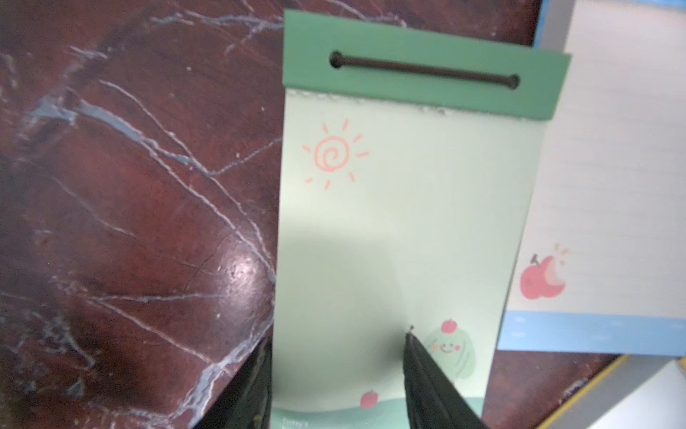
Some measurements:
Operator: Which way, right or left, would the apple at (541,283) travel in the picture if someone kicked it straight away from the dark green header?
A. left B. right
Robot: B.
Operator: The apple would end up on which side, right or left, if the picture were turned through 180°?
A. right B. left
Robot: B.
